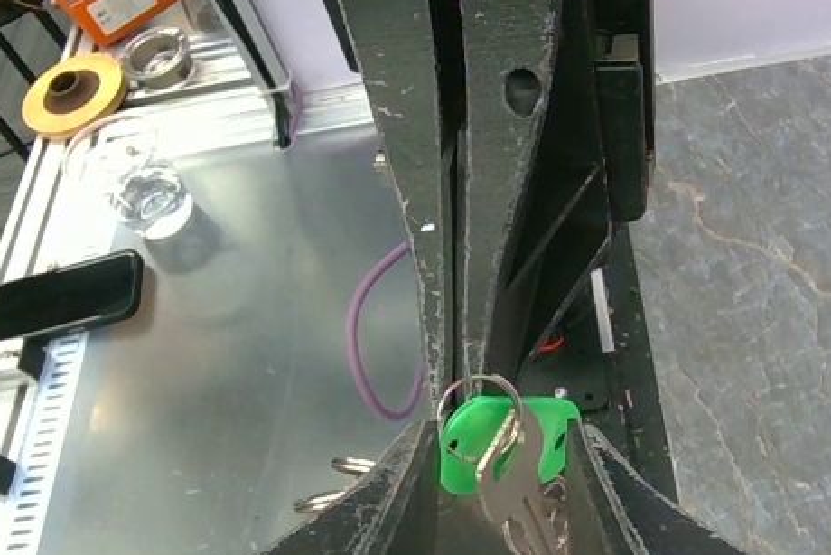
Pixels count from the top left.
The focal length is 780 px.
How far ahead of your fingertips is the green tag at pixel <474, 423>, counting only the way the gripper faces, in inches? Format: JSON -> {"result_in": 0.5}
